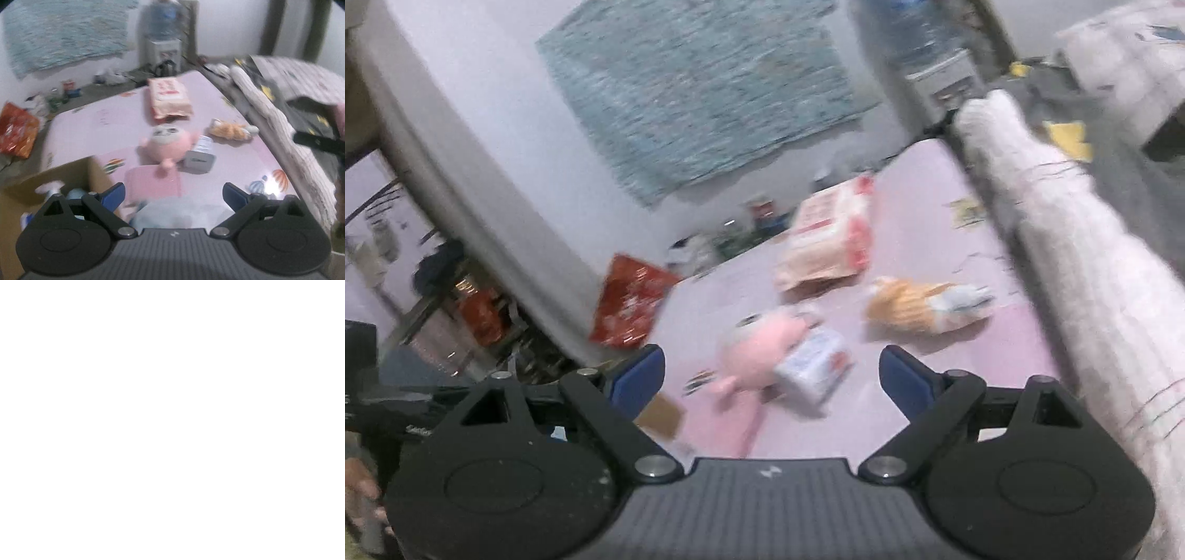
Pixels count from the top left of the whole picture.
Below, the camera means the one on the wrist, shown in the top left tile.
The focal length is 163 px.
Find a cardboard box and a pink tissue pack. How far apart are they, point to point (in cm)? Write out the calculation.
Cardboard box: pixel (65, 174), depth ≈ 23.8 cm
Pink tissue pack: pixel (170, 98), depth ≈ 44.1 cm
Gap across the image ≈ 26.0 cm
Depth gap = 44.1 − 23.8 = 20.3 cm
Distance = √(gap across the image² + depth gap²) = √(26.0² + 20.3²) = 33.0 cm
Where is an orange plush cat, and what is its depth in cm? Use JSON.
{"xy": [233, 130], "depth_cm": 38.4}
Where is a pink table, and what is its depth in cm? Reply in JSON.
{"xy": [90, 127], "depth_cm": 44.5}
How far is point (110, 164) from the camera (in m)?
0.369
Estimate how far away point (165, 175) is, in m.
0.328
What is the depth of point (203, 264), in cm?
4.1
